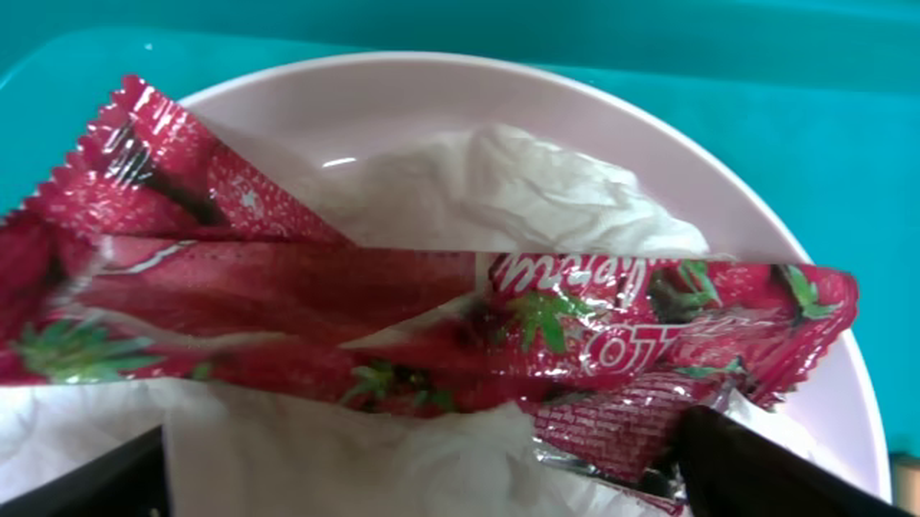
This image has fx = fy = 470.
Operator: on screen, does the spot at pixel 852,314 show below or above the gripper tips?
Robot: above
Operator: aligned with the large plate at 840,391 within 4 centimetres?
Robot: no
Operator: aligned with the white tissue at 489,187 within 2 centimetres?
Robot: no
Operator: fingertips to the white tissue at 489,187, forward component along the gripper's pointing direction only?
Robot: 0.023 metres
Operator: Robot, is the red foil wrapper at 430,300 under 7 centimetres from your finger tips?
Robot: yes
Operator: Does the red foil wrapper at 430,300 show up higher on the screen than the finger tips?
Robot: yes
